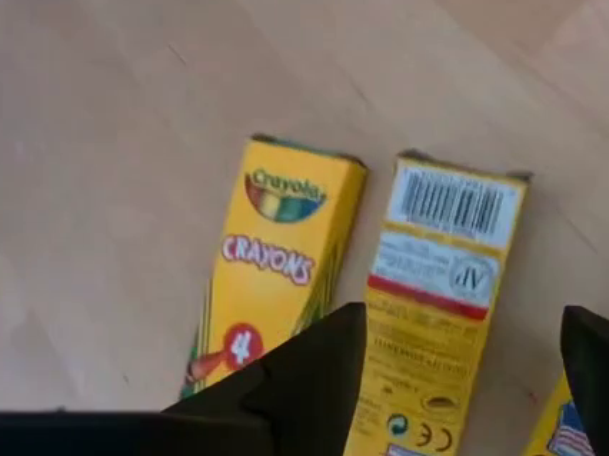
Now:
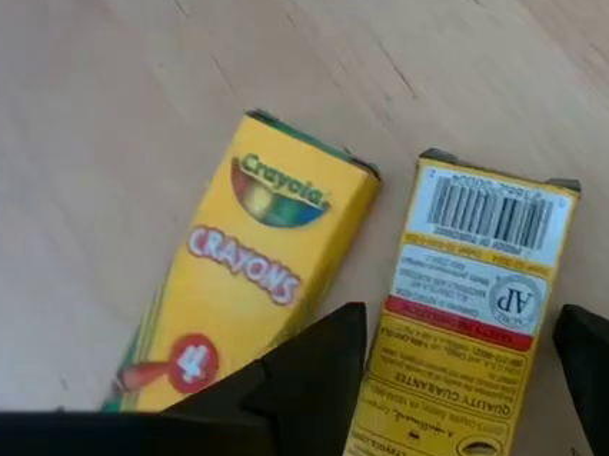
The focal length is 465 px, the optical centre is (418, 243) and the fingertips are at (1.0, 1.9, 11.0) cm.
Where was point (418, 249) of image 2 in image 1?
[393, 235]
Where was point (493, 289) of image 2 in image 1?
[452, 268]
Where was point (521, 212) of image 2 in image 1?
[476, 202]
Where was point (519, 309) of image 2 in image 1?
[474, 285]
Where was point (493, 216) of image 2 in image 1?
[453, 206]
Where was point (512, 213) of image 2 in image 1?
[469, 203]
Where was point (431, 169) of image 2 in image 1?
[405, 167]
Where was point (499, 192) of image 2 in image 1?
[459, 185]
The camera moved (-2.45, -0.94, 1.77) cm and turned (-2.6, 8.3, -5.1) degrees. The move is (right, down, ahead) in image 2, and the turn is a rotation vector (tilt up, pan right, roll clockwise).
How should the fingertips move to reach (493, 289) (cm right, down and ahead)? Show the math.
Match in image 1: (452, 268)
Lens distortion: small
Corrected for the turn = (452, 268) rotated by (2.6, -8.3, 5.1) degrees = (383, 247)
Shift in x = 383 − 493 = -110 px
Pixels from centre = 383 − 418 = -35 px
Depth = (focal length × move right − pixels from centre × move ahead) ÷ shift = (465 × (-2.45) − (-35) × 1.77) ÷ (-110) = (-1139.25 − (-61.95)) ÷ (-110) = -1077.3 ÷ (-110) = 9.8 cm
Right of the camera = (x − centre x) × depth ÷ focal length = (493 − 418) × 9.8 ÷ 465 = 1.6 cm
Down from the camera = (y − centre y) × depth ÷ focal length = (289 − 243) × 9.8 ÷ 465 = 1.0 cm
From the fingertips = (right, down, depth) − fingertips = (1.6, 1.0, 9.8) − (1.0, 1.9, 11.0) = (0.6, -0.9, -1.2) cm
Would the fingertips close on that exact spot? maybe
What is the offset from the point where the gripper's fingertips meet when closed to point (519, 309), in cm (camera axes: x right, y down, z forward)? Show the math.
Match in image 1: (474, 285)
Lens distortion: small
Corrected for the turn = (474, 285) rotated by (2.6, -8.3, 5.1) degrees = (403, 265)
Shift in x = 403 − 519 = -116 px
Pixels from centre = 403 − 418 = -15 px
Depth = (focal length × move right − pixels from centre × move ahead) ÷ shift = (465 × (-2.45) − (-15) × 1.77) ÷ (-116) = (-1139.25 − (-26.55)) ÷ (-116) = -1112.7 ÷ (-116) = 9.6 cm
Right of the camera = (x − centre x) × depth ÷ focal length = (519 − 418) × 9.6 ÷ 465 = 2.1 cm
Down from the camera = (y − centre y) × depth ÷ focal length = (309 − 243) × 9.6 ÷ 465 = 1.4 cm
From the fingertips = (right, down, depth) − fingertips = (2.1, 1.4, 9.6) − (1.0, 1.9, 11.0) = (1.1, -0.5, -1.4) cm
Would the fingertips close on that exact spot? yes
